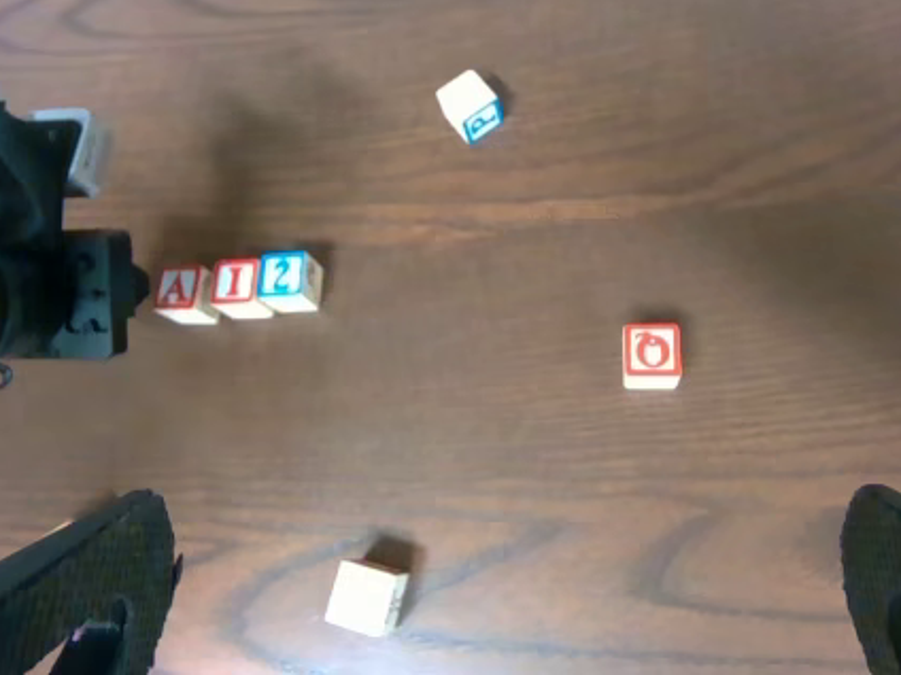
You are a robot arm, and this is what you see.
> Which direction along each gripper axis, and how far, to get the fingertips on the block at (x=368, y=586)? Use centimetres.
left by 7 cm / down by 22 cm / forward by 19 cm
